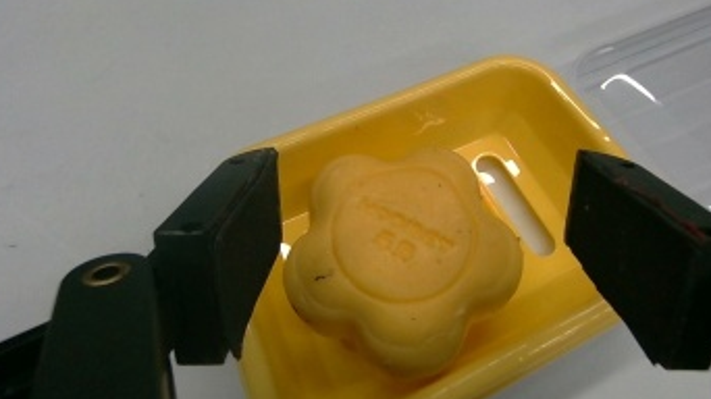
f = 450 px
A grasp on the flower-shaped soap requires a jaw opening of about 56 mm.
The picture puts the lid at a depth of 201 mm.
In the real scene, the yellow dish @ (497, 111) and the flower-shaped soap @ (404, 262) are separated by 83 mm, point to point.
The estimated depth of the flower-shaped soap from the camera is 114 mm.
